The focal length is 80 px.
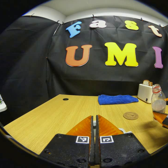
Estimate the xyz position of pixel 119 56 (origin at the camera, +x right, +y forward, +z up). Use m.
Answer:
(0.339, 0.636, 0.321)

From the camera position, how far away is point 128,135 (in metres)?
0.056

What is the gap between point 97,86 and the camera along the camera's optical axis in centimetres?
72.4

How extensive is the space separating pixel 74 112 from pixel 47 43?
981 millimetres

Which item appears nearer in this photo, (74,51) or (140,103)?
(140,103)

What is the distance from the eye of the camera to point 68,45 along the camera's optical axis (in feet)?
2.621

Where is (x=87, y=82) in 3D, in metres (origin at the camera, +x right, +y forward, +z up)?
(0.033, 0.745, 0.020)

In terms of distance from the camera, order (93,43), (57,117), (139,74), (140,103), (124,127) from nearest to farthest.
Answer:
(124,127) < (57,117) < (140,103) < (139,74) < (93,43)

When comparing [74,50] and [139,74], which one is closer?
[139,74]

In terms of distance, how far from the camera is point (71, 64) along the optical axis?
78.4 cm

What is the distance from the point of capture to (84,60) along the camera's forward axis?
74.8 cm

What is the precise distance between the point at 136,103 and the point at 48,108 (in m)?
0.657

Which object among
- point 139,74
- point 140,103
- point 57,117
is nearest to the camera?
point 57,117

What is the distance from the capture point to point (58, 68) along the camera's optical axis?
818 mm

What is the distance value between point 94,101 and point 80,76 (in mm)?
323

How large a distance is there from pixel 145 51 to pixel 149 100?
590mm

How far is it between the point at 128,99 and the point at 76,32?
105.9 centimetres

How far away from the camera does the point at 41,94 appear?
779 millimetres

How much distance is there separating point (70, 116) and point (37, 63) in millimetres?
742

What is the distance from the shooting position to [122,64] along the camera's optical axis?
635mm

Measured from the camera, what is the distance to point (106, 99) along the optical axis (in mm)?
574

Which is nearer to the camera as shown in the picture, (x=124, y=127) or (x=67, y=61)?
(x=124, y=127)

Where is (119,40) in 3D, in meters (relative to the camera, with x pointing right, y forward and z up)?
(0.360, 0.612, 0.548)
